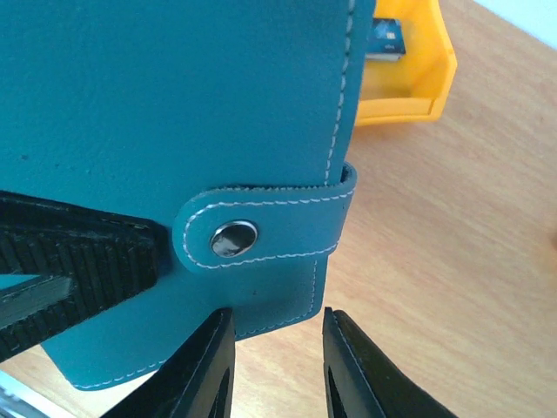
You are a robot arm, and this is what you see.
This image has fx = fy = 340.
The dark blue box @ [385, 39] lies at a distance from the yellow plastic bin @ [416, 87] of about 7.4 cm.
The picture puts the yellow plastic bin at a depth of 42.5 cm.
